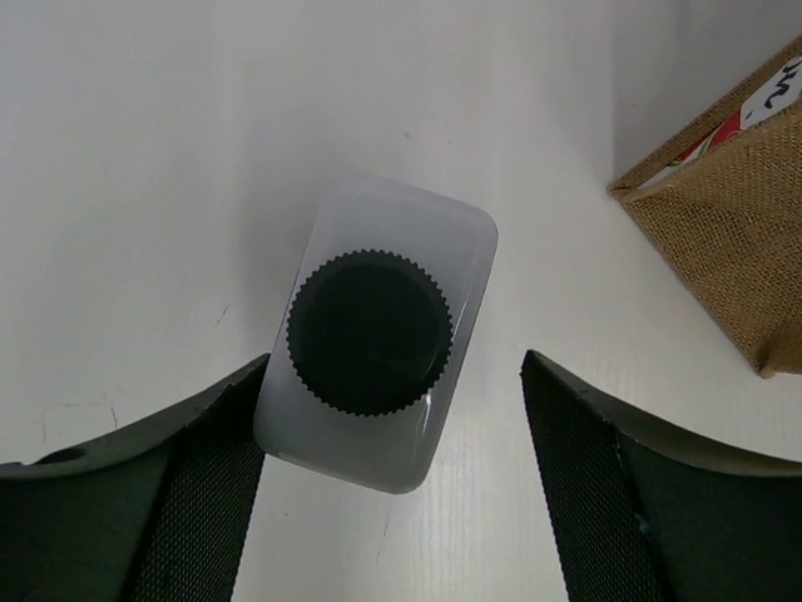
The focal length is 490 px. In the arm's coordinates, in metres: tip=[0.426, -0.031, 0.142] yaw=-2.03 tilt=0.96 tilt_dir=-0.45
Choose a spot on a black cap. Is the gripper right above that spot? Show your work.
Black cap: at (369, 331)
Spot straight below the gripper: (399, 363)
Offset right in the image: about -0.005 m
Offset up in the image: about 0.009 m
Image right, in the arm's axes = (cos(yaw), sin(yaw)) = (cos(-2.03), sin(-2.03)) = (-0.443, -0.896)
Image up, in the arm's axes = (-sin(yaw), cos(yaw)) = (0.896, -0.443)
Move = offset right * image right + offset up * image up = -0.005 * (-0.443, -0.896) + 0.009 * (0.896, -0.443) = (0.010, 0.000) m
Goal = tip + move = (0.426, -0.031) + (0.010, 0.000) = (0.436, -0.031) m
Distance to move = sqrt(0.010^2 + 0.000^2) = 0.010 m
Lined up (within 0.02 m)? 0.010 < 0.02, so yes
